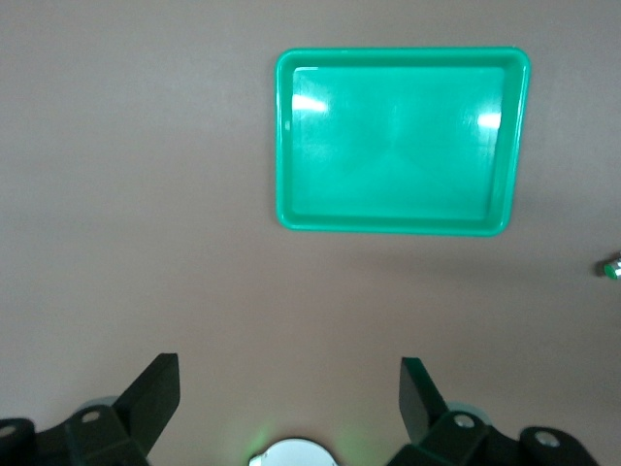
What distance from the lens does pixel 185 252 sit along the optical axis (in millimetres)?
618

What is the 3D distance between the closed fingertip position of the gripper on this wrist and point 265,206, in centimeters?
44.2

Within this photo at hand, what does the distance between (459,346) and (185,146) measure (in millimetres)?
543

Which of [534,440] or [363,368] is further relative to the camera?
[363,368]

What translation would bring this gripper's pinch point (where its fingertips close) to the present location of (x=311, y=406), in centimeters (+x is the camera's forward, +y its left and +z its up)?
(51.0, -0.7, -24.2)

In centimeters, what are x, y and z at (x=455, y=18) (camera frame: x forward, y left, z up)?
(49.9, -19.0, 29.2)

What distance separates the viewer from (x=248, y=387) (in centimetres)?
67.5

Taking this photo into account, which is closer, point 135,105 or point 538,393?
point 135,105

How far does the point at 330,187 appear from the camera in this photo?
57.1cm

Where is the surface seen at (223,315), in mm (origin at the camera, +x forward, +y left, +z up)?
(642, 154, -133)

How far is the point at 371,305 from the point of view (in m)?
0.615

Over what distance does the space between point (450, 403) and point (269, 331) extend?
0.338 meters

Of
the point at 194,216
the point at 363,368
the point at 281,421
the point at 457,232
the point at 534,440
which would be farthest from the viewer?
the point at 281,421

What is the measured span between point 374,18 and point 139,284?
1.814ft

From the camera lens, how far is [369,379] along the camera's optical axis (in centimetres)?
65.0

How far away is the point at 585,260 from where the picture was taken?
1.861 ft

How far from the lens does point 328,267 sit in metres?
0.604

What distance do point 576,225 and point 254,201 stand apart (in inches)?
19.14

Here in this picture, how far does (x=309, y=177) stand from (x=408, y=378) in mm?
455

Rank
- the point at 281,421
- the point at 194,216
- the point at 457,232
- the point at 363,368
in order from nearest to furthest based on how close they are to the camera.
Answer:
the point at 457,232, the point at 194,216, the point at 363,368, the point at 281,421

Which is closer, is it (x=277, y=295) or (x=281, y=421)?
(x=277, y=295)

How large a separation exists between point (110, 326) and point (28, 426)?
0.646 m

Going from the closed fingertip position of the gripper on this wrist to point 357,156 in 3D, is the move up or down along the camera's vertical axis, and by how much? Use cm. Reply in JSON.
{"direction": "up", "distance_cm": 18.1}

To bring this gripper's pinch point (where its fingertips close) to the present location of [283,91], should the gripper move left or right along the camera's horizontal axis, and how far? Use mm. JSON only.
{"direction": "left", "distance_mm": 32}

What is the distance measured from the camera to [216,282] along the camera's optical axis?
628 mm

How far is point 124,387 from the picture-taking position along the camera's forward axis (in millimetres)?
699

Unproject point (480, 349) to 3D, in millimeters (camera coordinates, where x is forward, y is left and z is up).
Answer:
(619, -277, -187)
